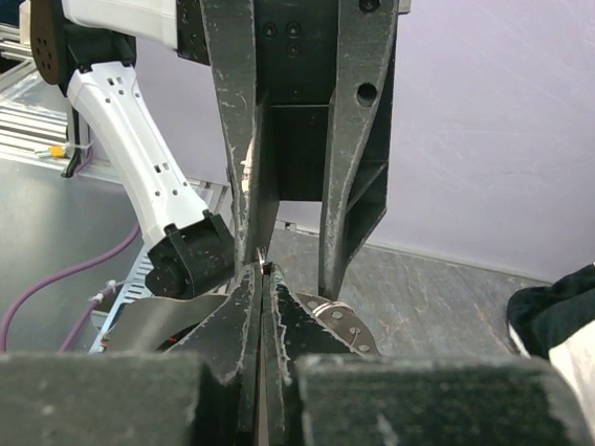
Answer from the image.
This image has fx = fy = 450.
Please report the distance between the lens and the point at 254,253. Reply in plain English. Its depth is about 16.6 centimetres.
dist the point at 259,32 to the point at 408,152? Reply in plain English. Close to 59.1 centimetres.
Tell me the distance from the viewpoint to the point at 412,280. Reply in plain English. Roughly 70.9 centimetres from the viewpoint.
